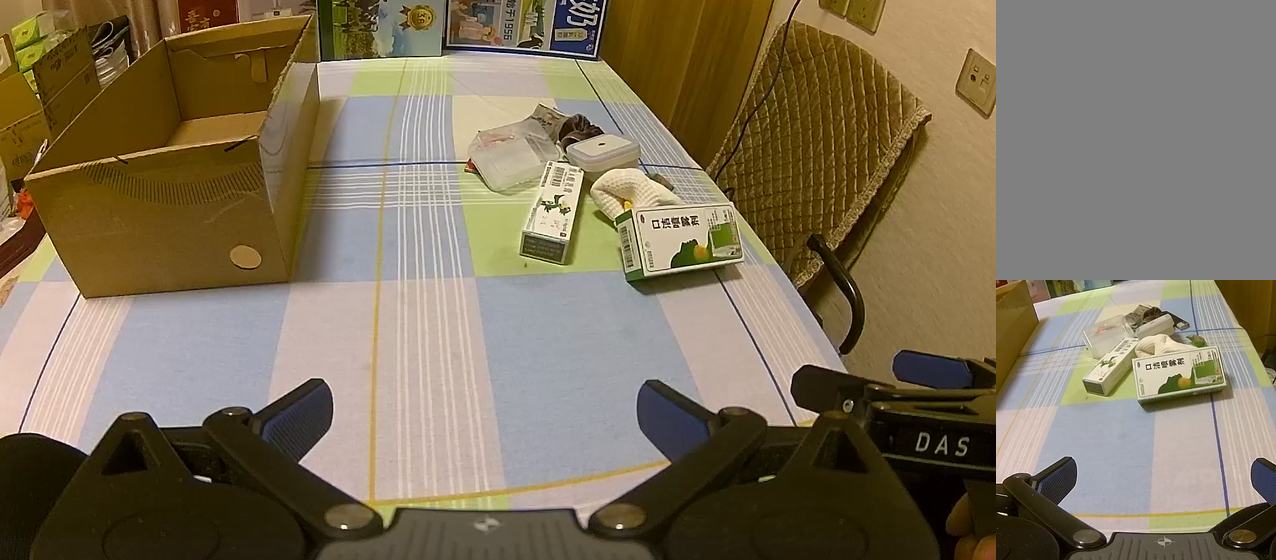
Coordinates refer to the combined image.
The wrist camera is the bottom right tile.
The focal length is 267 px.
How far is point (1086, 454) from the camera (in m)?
0.309
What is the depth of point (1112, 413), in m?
0.360
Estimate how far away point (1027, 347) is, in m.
0.546
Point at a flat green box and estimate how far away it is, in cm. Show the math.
Position in the image: (1180, 374)
Endpoints: (1135, 381), (1223, 366)
Apparent span = sqrt((1223 - 1135)^2 + (381 - 366)^2) = 89 px
Physical span ≈ 11.5 cm
Depth = focal length * physical span / apparent span = 267 * 11.5 / 89 = 34.5 cm
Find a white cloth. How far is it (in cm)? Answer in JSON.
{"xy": [1158, 343], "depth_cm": 39.2}
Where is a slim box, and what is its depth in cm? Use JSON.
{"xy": [1112, 371], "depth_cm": 38.5}
